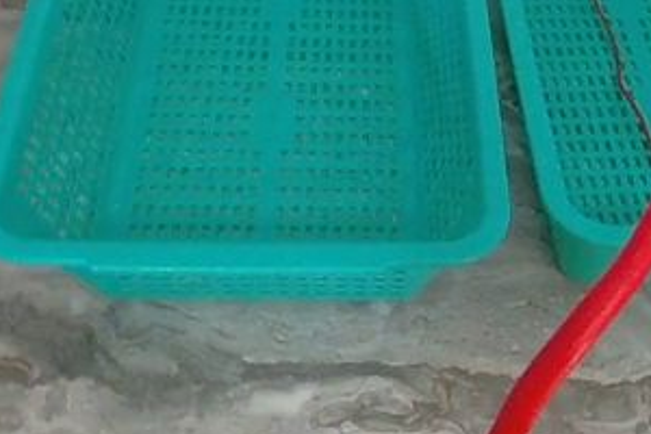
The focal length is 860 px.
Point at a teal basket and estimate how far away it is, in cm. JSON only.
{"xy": [248, 103], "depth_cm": 58.7}
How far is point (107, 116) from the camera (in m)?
0.55
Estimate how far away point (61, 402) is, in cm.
46.4
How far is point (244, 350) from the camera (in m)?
0.49
